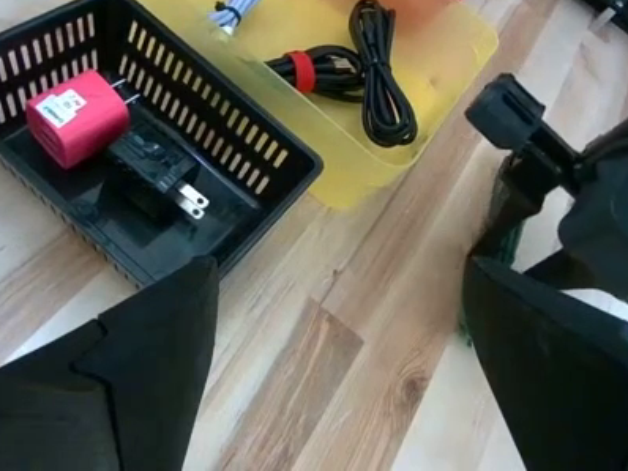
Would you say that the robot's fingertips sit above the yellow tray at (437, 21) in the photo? Nope.
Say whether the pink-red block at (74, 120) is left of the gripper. Yep
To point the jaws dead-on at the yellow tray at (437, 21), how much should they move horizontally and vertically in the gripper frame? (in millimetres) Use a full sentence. To line the gripper up with the yellow tray at (437, 21) in its own frame, it should move 96 millimetres right and 45 millimetres up.
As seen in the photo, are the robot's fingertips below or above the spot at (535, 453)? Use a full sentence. In the photo, the robot's fingertips are above the spot at (535, 453).
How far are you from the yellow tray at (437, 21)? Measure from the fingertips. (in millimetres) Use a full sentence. The yellow tray at (437, 21) is located 335 millimetres from the end effector's fingertips.
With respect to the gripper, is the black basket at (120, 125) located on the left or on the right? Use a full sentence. The black basket at (120, 125) lies to the gripper's left.
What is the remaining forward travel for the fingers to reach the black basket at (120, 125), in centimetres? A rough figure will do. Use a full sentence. Along where the gripper points, the separation between its tips and the black basket at (120, 125) is 17 centimetres.
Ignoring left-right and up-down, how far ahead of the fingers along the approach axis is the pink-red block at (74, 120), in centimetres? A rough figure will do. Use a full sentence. Moving straight along its axis, the tool tip reaches the level of the pink-red block at (74, 120) after 15 centimetres.
